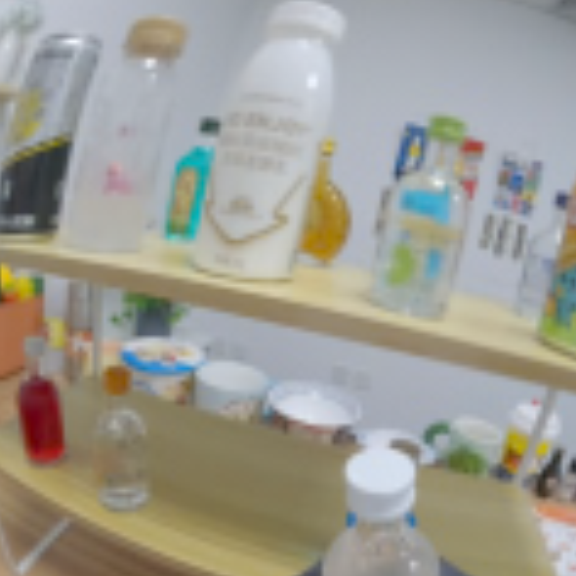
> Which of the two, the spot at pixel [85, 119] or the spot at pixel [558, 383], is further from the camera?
spot at pixel [85, 119]
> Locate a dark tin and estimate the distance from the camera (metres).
[46, 139], 0.229 m
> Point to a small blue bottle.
[192, 187]
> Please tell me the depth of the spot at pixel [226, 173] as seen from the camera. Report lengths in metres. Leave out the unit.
0.192
